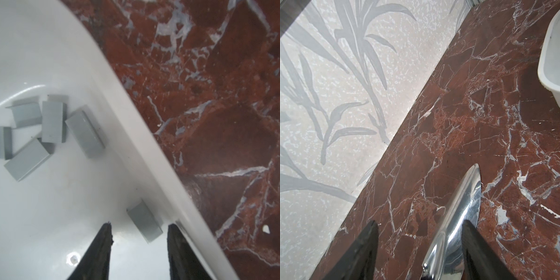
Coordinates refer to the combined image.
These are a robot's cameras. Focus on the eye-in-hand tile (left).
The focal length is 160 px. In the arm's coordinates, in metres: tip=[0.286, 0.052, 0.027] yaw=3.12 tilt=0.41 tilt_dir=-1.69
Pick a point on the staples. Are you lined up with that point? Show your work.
Staples: at (55, 121)
Where the gripper would land: (135, 216)
Gap right in the image ≈ -0.050 m
Gap up in the image ≈ 0.061 m
Image right, in the arm's axes = (cos(yaw), sin(yaw)) = (cos(3.12), sin(3.12)) = (-1.000, 0.022)
Image up, in the arm's axes = (-sin(yaw), cos(yaw)) = (-0.022, -1.000)
Move = gap right × image right + gap up × image up = -0.050 × (-1.000, 0.022) + 0.061 × (-0.022, -1.000) = (0.049, -0.062) m
New position = tip + move = (0.286, 0.052) + (0.049, -0.062) = (0.335, -0.010) m
Distance to move = √(0.049² + (-0.062)²) = 0.079 m
Lined up (within 0.02 m)? 0.079 ≥ 0.02, so no
